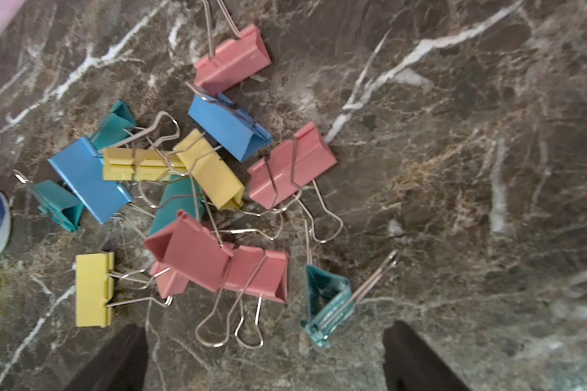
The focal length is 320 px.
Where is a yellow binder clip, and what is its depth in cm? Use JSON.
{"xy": [129, 164], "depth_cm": 19.9}
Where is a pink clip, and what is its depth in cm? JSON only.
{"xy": [306, 146], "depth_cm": 17.9}
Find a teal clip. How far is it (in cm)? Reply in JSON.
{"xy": [119, 121], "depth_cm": 24.4}
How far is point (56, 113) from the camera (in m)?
0.303
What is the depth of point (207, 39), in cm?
23.3
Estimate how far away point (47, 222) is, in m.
0.298
